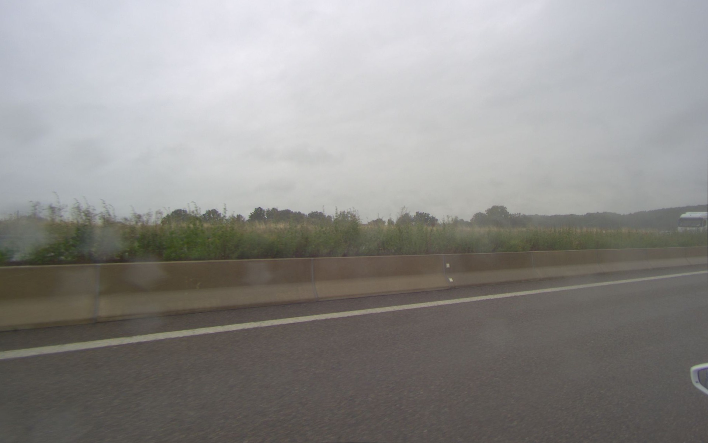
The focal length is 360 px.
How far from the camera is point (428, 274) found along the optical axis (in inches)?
344

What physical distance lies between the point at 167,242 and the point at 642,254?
16.5 meters

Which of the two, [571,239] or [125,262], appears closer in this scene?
[125,262]

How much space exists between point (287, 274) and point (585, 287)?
7.44 metres

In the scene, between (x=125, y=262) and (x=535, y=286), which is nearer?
(x=125, y=262)

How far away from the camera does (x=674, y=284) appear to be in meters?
9.57

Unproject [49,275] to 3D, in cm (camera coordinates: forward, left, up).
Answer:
(517, 438, -70)

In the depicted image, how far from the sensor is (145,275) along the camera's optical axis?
5786 mm

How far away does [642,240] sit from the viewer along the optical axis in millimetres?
14947

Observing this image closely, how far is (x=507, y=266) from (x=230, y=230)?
7.38 m

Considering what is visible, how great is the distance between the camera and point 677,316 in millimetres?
6099

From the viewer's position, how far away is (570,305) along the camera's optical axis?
6942 millimetres

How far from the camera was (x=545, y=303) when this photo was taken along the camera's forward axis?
22.7 feet

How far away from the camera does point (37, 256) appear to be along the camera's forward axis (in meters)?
5.78

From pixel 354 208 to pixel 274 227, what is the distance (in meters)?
2.02

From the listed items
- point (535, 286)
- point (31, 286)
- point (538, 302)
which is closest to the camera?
point (31, 286)

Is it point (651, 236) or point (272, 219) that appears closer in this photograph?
point (272, 219)

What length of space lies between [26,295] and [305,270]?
163 inches

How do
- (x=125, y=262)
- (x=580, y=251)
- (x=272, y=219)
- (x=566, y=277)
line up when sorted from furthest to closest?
(x=580, y=251) → (x=566, y=277) → (x=272, y=219) → (x=125, y=262)

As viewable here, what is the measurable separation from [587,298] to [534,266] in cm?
315

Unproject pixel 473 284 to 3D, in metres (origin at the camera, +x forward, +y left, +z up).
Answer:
(9.13, -2.94, -1.46)

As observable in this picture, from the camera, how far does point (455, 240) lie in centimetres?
1021

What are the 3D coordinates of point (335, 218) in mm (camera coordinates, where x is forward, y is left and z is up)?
(8589, 512, 136)
